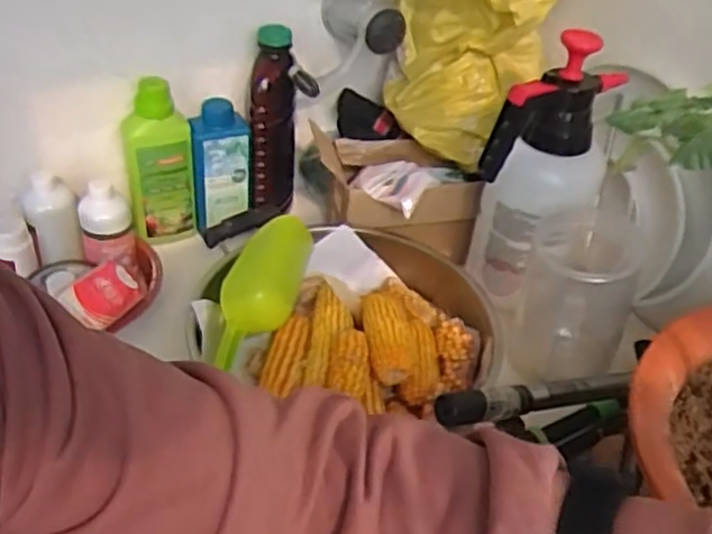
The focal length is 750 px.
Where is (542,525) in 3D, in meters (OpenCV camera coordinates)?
(0.074, 0.102, 0.294)

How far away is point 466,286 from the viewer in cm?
89.1

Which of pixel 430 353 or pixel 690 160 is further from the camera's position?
pixel 430 353

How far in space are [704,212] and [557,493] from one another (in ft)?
1.946

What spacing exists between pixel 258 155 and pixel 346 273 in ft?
0.629

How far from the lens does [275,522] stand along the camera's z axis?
0.303 meters

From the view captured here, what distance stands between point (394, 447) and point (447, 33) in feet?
2.337

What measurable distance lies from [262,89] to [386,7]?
0.182 metres

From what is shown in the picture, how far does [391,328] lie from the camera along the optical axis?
759mm

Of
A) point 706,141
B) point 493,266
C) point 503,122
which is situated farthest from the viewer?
point 493,266

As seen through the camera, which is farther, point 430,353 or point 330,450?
point 430,353

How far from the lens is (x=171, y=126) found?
0.875m

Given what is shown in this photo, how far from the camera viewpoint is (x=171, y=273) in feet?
3.156

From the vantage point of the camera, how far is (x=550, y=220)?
777mm

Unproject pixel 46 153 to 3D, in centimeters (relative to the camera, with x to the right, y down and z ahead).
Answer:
(-35.9, -13.2, 86.6)

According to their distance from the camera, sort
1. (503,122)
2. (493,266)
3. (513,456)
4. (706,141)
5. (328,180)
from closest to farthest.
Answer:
1. (513,456)
2. (706,141)
3. (503,122)
4. (493,266)
5. (328,180)

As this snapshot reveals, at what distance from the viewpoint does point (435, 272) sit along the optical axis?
35.02 inches

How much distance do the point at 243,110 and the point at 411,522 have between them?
72.4 centimetres

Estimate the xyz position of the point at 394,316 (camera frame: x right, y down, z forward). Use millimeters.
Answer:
(40, 52, 772)

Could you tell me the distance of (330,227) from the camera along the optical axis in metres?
0.875

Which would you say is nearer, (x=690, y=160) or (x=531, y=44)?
(x=690, y=160)

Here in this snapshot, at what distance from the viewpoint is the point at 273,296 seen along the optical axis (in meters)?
0.785

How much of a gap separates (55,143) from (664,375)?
69.5 centimetres
